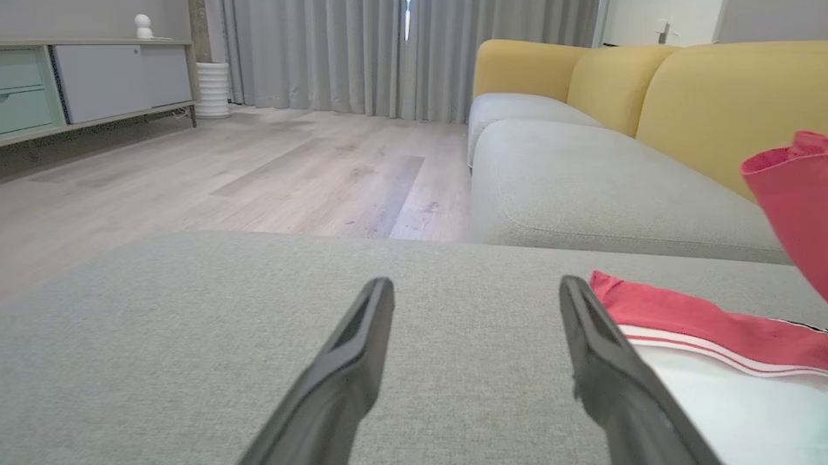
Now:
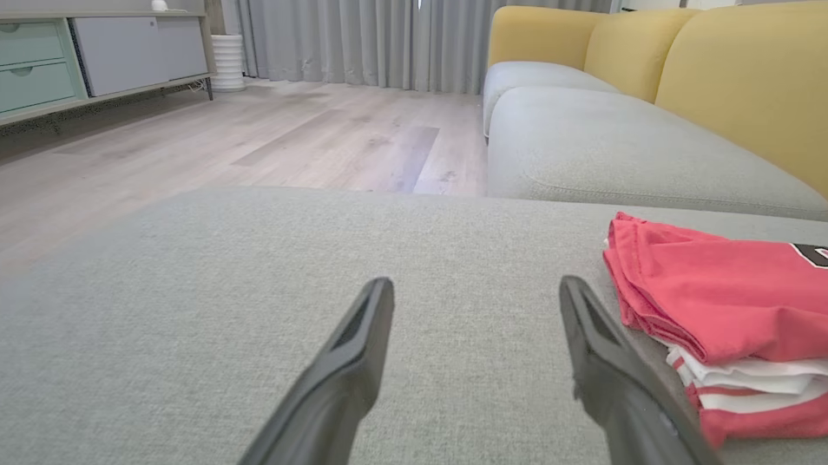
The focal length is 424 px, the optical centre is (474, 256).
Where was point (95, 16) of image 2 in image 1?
[78, 44]
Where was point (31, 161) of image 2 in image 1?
[3, 189]
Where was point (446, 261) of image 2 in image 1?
[410, 327]
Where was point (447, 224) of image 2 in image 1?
[415, 280]
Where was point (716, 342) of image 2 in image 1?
hidden
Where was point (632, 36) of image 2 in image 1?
[613, 71]
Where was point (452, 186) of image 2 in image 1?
[435, 217]
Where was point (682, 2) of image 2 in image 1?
[661, 38]
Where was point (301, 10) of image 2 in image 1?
[289, 40]
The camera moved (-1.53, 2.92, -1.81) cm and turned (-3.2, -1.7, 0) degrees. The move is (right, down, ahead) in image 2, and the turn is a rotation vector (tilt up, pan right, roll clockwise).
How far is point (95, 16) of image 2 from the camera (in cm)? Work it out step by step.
Same point in image 1: (78, 44)
Lens distortion: too large to triangulate
Estimated depth ~ 170.4 cm
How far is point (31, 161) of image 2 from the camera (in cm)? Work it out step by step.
Same point in image 1: (3, 189)
Lens distortion: too large to triangulate
Estimated depth ~ 149.7 cm
